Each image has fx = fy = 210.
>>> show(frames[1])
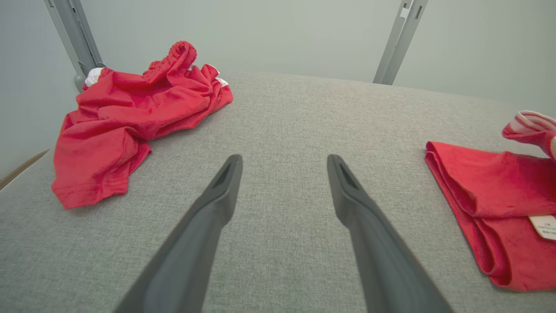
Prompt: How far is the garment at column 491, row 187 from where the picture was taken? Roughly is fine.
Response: 21 cm

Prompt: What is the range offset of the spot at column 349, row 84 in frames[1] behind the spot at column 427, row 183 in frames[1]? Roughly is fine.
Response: 20 cm

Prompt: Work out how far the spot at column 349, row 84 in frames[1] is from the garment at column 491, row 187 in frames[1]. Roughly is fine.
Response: 28 cm

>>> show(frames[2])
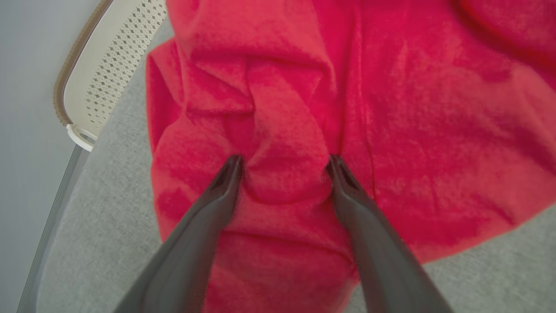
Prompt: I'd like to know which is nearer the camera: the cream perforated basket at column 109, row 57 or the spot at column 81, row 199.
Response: the spot at column 81, row 199

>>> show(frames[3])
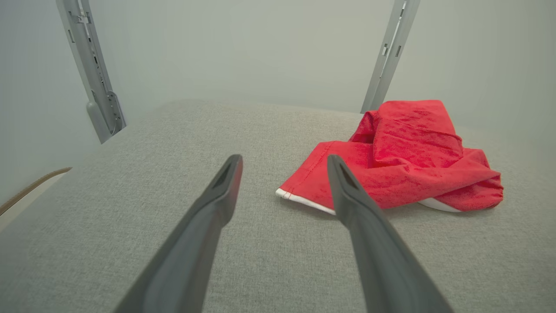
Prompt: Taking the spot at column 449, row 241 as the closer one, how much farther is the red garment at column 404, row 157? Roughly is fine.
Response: 4 cm

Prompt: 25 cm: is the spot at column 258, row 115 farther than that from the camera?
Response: yes

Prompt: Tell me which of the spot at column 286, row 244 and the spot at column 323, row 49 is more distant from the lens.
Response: the spot at column 323, row 49

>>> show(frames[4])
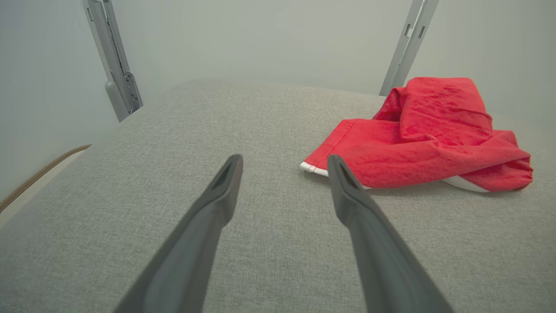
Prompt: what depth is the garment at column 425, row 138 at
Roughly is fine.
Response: 24 cm

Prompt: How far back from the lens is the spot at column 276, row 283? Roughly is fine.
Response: 17 cm

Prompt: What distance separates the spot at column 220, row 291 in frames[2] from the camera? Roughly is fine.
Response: 9 cm

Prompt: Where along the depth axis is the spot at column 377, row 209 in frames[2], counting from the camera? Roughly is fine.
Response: 7 cm

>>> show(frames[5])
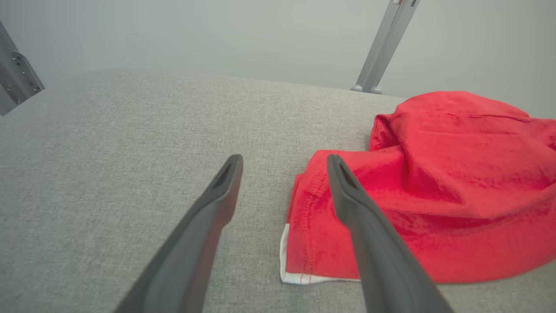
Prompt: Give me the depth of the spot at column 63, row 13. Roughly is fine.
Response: 49 cm

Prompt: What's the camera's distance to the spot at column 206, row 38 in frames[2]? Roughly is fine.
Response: 9 cm

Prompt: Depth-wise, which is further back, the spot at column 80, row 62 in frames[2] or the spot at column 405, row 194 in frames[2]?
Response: the spot at column 80, row 62 in frames[2]

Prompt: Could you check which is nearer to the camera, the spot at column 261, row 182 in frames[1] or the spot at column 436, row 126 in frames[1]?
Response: the spot at column 261, row 182 in frames[1]

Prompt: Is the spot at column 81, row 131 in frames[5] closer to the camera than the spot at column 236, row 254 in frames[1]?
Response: no

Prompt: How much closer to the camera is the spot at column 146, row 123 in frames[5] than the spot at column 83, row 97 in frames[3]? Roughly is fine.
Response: 42 cm

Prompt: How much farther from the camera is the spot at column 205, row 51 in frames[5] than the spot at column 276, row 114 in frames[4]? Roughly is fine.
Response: 22 cm

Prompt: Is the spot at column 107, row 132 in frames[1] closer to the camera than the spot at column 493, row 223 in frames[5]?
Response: no

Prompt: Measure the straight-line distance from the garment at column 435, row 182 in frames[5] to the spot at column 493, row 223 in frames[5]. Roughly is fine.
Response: 6 cm

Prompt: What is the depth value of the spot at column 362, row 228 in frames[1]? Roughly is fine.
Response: 7 cm

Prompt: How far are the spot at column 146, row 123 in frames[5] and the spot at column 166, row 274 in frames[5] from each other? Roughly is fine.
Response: 21 cm

